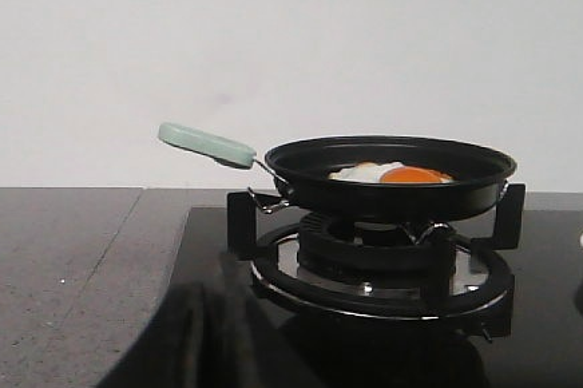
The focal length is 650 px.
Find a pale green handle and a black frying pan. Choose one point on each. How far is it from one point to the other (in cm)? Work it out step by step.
Pale green handle: pixel (233, 154), depth: about 40.8 cm
Black frying pan: pixel (304, 154), depth: about 51.5 cm
Gap across the image: about 5.9 cm
Depth gap = 51.5 - 40.8 = 10.7 cm
Straight-line distance = sqrt(gap across the image^2 + depth gap^2) = sqrt(5.9^2 + 10.7^2) = 12.2 cm
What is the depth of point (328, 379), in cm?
33.5
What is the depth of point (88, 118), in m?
0.75
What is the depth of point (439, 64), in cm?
71.6
